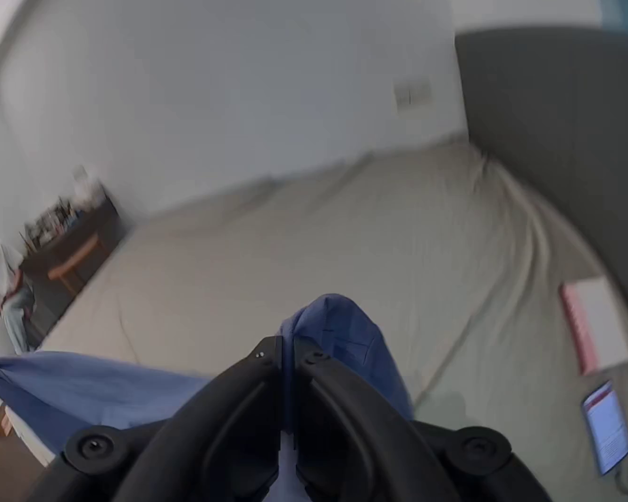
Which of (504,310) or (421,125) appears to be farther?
(421,125)

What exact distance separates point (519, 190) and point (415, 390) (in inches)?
28.43

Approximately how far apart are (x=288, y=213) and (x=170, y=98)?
893 mm

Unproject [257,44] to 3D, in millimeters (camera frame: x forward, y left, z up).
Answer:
(927, 228, 905)

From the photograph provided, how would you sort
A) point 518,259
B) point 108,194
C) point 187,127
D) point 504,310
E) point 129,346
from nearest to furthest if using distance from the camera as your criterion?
point 504,310
point 518,259
point 129,346
point 187,127
point 108,194

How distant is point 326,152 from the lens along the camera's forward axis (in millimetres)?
1242

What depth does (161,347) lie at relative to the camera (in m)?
0.65

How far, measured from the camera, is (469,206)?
2.463 ft

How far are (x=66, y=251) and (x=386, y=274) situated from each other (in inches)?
68.20

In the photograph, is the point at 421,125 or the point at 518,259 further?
the point at 421,125

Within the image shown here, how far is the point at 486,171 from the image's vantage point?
2.821 ft

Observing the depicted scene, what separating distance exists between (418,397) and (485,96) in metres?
1.00

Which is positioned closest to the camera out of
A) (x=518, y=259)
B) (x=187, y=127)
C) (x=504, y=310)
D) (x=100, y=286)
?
(x=504, y=310)

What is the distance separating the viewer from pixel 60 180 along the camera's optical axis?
143.2 centimetres

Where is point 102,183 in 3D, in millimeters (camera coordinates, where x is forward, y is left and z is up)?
(1439, 1470, 445)

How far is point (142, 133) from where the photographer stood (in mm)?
1211

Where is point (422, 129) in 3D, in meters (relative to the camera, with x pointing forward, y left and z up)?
(1.129, -0.527, 0.558)

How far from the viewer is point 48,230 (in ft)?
4.19

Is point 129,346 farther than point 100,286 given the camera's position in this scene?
No

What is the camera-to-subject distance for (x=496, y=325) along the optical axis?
0.45 m

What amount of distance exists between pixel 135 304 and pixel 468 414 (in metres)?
1.03

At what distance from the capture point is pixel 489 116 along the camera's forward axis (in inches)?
31.26

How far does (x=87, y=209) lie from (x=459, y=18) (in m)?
2.41
